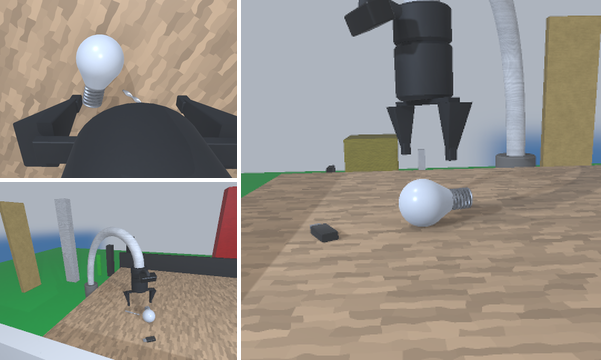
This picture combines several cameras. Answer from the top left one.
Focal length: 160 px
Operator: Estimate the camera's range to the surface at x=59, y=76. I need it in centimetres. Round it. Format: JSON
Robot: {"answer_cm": 23}
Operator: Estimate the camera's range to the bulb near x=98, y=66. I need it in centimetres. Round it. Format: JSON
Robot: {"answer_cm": 17}
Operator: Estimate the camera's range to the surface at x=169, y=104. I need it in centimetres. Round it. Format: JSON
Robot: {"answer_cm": 24}
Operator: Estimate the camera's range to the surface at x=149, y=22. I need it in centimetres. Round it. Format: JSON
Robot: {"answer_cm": 20}
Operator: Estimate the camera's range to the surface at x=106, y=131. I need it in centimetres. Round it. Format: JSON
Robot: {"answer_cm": 6}
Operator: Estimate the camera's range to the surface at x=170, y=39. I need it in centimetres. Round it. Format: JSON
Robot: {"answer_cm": 20}
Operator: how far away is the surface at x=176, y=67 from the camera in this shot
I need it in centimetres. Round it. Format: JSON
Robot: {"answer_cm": 22}
